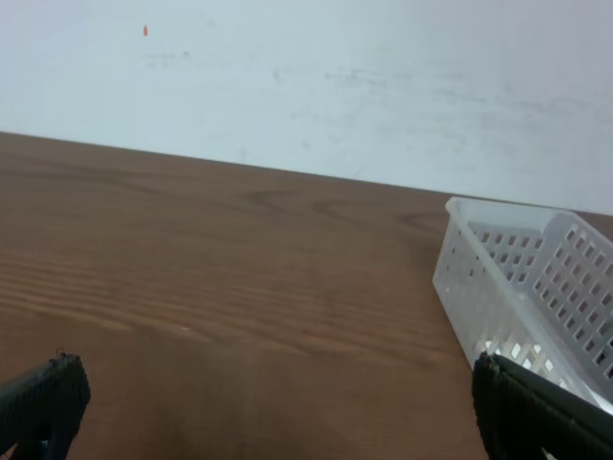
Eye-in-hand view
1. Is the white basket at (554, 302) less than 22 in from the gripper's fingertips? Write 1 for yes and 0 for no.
1
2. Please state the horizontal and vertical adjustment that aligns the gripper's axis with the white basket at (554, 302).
right: 10.4 in; down: 6.3 in
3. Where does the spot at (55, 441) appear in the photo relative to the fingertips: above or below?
below
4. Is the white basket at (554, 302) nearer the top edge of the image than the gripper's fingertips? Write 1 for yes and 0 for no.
1
